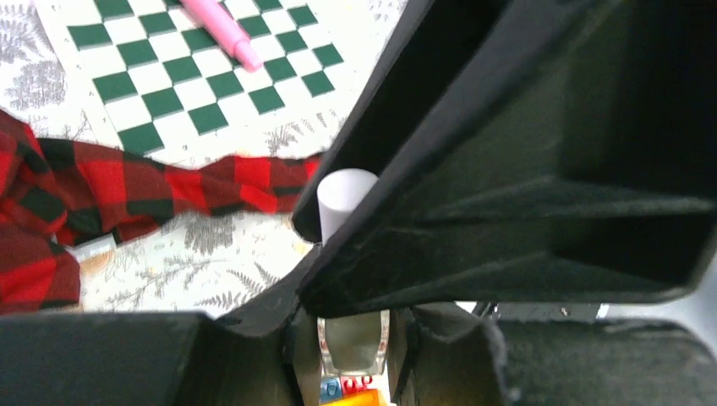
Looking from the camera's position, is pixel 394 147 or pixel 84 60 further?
pixel 84 60

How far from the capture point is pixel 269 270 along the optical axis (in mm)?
381

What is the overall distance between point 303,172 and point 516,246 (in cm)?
31.3

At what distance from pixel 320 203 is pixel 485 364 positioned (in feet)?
0.177

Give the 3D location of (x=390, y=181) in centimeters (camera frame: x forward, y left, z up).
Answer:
(6.6, -0.5, 0.5)

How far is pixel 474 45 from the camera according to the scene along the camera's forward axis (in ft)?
0.266

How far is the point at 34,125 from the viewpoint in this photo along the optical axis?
36.8 centimetres

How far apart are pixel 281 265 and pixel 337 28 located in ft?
1.176

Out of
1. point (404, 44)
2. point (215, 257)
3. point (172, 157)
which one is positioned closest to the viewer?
point (404, 44)

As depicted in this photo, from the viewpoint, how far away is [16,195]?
27.3cm

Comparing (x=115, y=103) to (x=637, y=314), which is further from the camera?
(x=637, y=314)

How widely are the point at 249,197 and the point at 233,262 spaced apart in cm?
7.3

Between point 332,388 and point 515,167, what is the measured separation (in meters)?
0.301

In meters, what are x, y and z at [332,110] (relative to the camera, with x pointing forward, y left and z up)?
(0.476, 0.036, 0.126)

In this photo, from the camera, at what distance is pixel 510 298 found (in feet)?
0.260

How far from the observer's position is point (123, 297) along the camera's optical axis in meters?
0.336

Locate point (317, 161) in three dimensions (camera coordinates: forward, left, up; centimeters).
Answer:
(39.0, 4.6, 4.9)

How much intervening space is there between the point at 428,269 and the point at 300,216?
0.132 feet

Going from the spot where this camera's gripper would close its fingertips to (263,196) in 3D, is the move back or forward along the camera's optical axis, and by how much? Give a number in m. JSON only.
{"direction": "forward", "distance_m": 0.207}

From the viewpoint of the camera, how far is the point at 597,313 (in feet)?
1.518

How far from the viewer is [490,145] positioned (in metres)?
0.060

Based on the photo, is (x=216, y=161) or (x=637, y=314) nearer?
(x=216, y=161)

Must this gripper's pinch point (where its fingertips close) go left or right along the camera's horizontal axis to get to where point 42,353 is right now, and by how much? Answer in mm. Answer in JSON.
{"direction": "left", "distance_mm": 26}

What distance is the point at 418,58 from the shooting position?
81 mm

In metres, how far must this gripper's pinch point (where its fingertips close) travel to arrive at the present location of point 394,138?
0.069

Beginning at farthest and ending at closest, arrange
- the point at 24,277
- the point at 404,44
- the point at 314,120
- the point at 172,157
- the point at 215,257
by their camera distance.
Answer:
the point at 314,120 > the point at 172,157 > the point at 215,257 > the point at 24,277 > the point at 404,44

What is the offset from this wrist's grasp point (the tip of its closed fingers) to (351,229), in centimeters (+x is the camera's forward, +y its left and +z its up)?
(-7.9, 0.0, 1.4)
